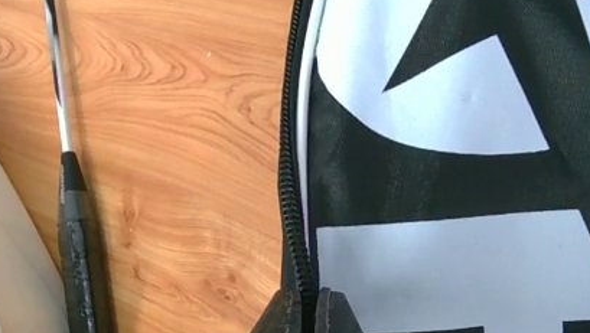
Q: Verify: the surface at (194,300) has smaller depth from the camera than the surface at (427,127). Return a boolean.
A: false
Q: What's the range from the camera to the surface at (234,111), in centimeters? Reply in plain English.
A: The surface at (234,111) sits about 34.7cm away.
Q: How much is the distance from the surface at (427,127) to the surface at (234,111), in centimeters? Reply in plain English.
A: It's about 19.5cm.
